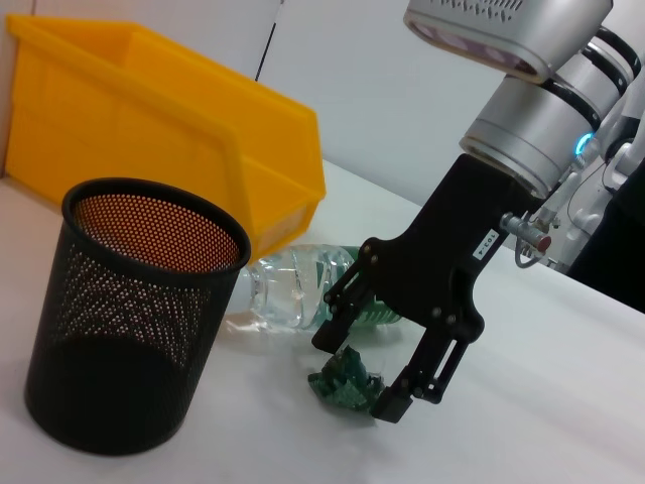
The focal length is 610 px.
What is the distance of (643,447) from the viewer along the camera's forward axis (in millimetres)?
470

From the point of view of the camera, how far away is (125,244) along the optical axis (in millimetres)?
319

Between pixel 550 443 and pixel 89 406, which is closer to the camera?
pixel 89 406

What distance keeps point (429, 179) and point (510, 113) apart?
493 mm

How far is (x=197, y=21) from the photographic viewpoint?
0.629 meters

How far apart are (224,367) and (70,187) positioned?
0.188 metres

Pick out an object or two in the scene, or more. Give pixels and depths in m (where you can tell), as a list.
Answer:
- clear bottle (293,287)
- black mesh pen holder (132,323)
- yellow bin (152,132): 0.405 m

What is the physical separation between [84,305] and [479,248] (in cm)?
19.9

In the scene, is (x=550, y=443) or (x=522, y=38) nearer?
(x=522, y=38)

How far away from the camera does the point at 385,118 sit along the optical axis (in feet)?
2.656

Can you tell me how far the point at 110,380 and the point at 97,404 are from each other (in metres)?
0.013

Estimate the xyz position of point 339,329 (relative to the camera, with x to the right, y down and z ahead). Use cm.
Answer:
(1.5, 5.4, 39.3)

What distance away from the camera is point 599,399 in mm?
512

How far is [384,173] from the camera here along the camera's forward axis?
0.837 meters

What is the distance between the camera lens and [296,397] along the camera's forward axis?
1.215 ft

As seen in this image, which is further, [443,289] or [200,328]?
[443,289]

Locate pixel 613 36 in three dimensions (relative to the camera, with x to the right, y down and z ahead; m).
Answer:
(0.154, -0.108, 0.322)

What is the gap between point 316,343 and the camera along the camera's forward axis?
15.88 inches
